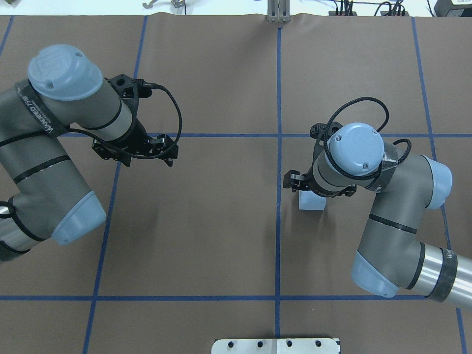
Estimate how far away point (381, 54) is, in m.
0.99
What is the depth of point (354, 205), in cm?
83.5
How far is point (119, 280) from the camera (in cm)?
76.4
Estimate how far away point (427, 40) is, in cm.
101.9
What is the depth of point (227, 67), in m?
0.97
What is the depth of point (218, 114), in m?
0.92
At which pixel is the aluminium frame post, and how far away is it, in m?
(278, 11), 0.991 m
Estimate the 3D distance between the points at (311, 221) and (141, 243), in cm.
39.8
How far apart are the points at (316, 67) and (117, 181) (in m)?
0.61
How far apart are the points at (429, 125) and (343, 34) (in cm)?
37.1
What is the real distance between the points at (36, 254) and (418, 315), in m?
0.87
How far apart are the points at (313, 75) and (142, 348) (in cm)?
78.9
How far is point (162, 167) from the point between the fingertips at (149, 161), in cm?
12.0
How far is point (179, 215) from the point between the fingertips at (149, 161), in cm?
15.3
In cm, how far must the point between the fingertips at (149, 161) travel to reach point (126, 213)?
17.0
